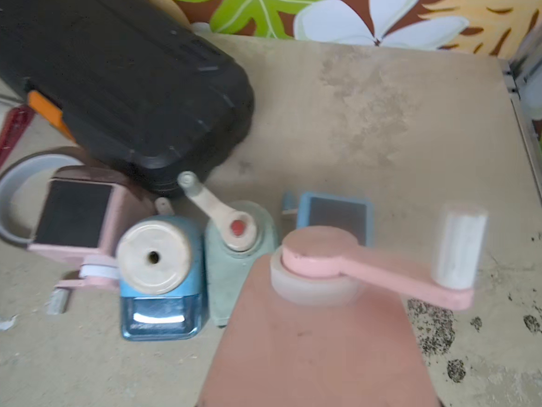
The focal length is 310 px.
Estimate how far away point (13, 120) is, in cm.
30.5
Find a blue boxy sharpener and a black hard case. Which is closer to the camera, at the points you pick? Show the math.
Blue boxy sharpener: at (159, 247), depth ≈ 21.4 cm
Black hard case: at (153, 96), depth ≈ 26.6 cm
Depths: 21.4 < 26.6
Answer: blue boxy sharpener
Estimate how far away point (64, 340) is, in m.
0.260
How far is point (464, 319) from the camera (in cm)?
30.5
